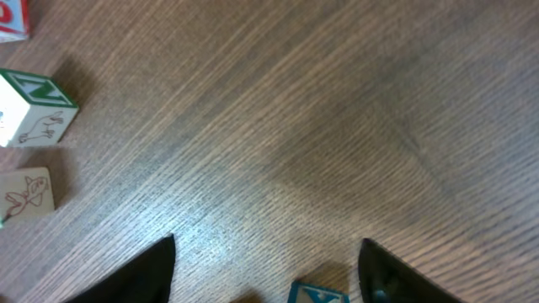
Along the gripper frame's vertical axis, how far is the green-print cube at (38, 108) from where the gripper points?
Up: 3.2 cm.
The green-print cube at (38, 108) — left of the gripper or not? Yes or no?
Yes.
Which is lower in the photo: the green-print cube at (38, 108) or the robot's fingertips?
The robot's fingertips.
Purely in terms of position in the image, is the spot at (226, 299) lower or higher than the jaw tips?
Lower.
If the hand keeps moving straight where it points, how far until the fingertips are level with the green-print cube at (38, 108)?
Approximately 6.5 cm.
